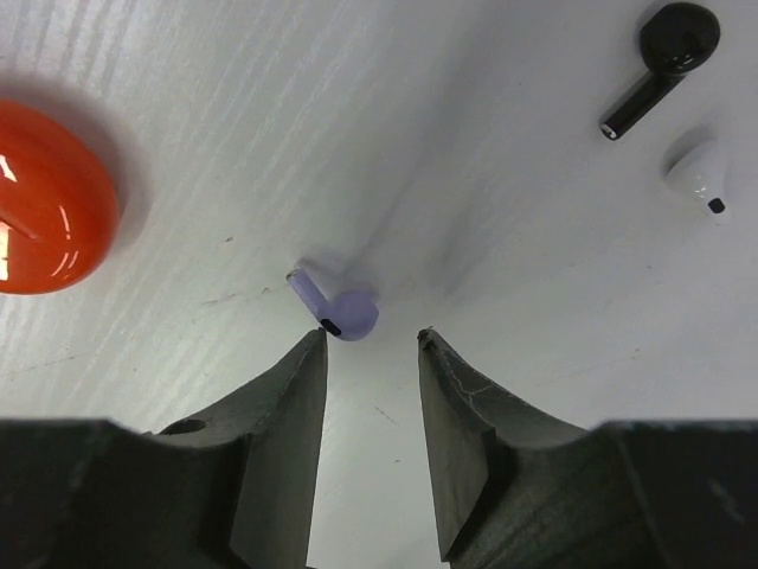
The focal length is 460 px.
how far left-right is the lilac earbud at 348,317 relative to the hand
Around 8 millimetres left.
